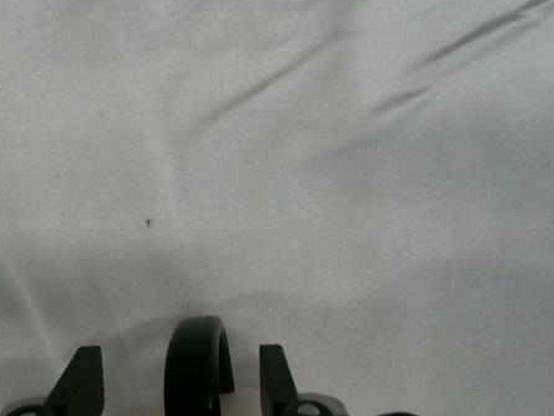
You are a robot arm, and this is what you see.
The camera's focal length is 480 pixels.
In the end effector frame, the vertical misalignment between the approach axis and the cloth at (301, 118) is 3.4 inches up.
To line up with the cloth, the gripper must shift right.
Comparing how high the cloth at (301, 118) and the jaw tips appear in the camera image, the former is higher.
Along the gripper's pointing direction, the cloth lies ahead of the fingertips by 1.9 inches.
